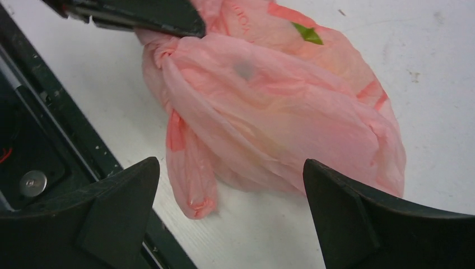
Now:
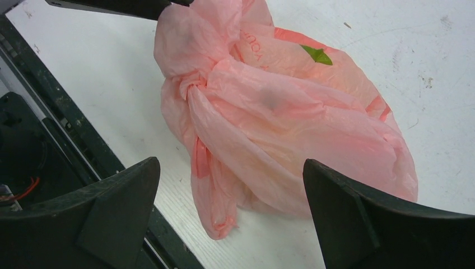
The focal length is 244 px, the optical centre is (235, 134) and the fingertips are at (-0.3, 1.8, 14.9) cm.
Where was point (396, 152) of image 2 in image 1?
[380, 141]
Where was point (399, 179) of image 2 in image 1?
[381, 169]
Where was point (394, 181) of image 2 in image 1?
[372, 170]
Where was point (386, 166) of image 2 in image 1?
[365, 154]
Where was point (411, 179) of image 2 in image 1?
[397, 172]
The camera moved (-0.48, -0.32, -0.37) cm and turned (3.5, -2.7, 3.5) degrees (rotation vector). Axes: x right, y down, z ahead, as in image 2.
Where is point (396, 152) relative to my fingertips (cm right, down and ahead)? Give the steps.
In image 1: (380, 141)
Lens distortion: small
With the camera's turn undone = (380, 141) rotated by (-3.5, 2.7, -3.5) degrees = (397, 147)
Disparity in y = 147 - 152 = -5 px, too small to triangulate
Depth: about 21.1 cm
Right of the camera: about 14.1 cm
Down from the camera: about 1.6 cm
From the fingertips = (right, down, depth) - fingertips = (14.1, 1.6, 21.1) - (-0.3, 1.8, 14.9) = (14.4, -0.2, 6.2) cm
Between the fingers? no
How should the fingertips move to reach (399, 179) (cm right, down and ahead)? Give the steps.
In image 1: (381, 169)
Lens distortion: small
With the camera's turn undone = (381, 169) rotated by (-3.5, 2.7, -3.5) degrees = (401, 176)
Disparity in y = 176 - 179 = -3 px, too small to triangulate
Depth: about 21.6 cm
Right of the camera: about 14.7 cm
Down from the camera: about 4.0 cm
From the fingertips = (right, down, depth) - fingertips = (14.7, 4.0, 21.6) - (-0.3, 1.8, 14.9) = (15.0, 2.2, 6.7) cm
Between the fingers? no
